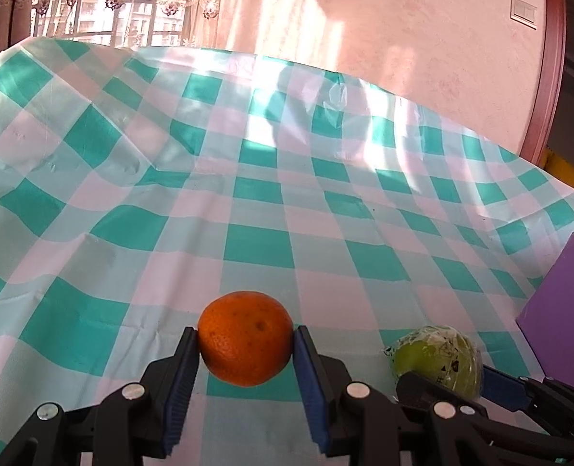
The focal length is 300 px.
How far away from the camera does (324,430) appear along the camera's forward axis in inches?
2.63

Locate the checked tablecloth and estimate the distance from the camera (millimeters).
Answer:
(132, 216), 242 millimeters

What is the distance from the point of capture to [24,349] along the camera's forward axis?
0.100m

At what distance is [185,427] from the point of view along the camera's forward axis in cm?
11.1

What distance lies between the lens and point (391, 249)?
1.000 ft

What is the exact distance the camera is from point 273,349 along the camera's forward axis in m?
0.106

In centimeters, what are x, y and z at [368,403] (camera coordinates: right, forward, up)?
(2.4, 7.1, -4.6)

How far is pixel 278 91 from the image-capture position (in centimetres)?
47.8

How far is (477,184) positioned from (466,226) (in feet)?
0.442

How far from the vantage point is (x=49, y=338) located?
0.118 meters

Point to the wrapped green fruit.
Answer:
(438, 357)

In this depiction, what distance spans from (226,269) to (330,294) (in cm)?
8.1

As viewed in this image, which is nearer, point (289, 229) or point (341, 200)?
point (289, 229)

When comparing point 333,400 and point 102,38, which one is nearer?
point 333,400

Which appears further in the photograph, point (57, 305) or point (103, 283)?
point (103, 283)

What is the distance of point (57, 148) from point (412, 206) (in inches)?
18.55

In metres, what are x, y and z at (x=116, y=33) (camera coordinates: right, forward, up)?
(-0.679, 0.900, 0.887)

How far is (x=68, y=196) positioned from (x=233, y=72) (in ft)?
1.160

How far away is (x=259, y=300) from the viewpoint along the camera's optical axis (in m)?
0.118
